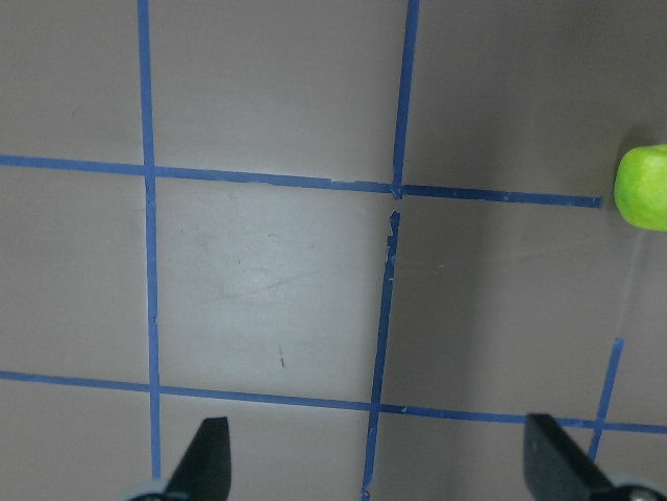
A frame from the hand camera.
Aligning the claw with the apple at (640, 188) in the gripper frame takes 0.238m to the right and 0.083m up.
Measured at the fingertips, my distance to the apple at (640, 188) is 0.357m.
